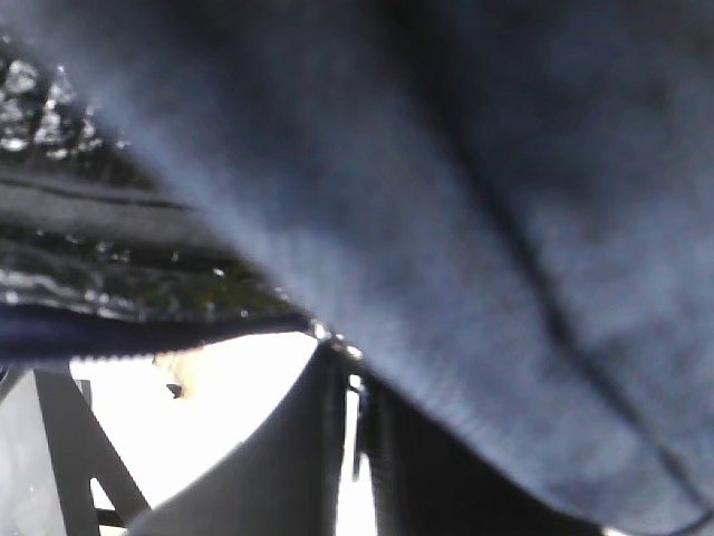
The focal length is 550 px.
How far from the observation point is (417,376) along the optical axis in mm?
76

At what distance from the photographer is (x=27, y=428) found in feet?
1.25

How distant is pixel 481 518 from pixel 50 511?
1.364 feet

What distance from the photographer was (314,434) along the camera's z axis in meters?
0.08

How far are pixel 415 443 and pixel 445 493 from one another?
0.01 meters

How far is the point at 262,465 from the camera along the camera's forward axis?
6.9 cm

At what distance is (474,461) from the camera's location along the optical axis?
71 mm

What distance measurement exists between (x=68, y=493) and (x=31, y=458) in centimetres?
3.7

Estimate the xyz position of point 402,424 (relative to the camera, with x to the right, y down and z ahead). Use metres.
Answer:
(0.006, 0.026, 0.081)

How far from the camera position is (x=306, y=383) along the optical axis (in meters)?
0.09

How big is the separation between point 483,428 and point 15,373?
0.40 m

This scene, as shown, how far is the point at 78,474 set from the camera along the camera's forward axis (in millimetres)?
379

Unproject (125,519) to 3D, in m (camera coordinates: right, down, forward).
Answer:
(-0.167, 0.193, 0.393)

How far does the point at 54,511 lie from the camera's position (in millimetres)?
372

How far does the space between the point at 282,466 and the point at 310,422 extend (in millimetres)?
12

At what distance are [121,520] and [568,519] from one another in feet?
1.37

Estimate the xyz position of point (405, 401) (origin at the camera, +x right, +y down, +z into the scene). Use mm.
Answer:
(7, 24, 84)

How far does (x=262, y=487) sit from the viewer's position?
6.4 centimetres
